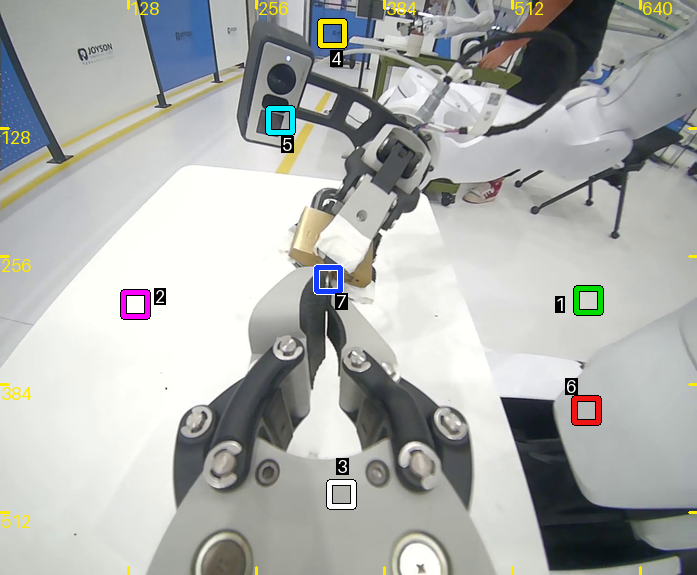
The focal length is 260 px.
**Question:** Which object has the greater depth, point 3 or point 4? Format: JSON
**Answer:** {"answer": "point 4"}

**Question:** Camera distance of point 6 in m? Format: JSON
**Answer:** {"answer_m": 0.296}

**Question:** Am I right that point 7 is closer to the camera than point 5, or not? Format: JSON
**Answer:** {"answer": true}

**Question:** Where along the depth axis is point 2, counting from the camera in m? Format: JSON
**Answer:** {"answer_m": 0.341}

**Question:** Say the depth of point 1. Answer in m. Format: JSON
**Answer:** {"answer_m": 1.386}

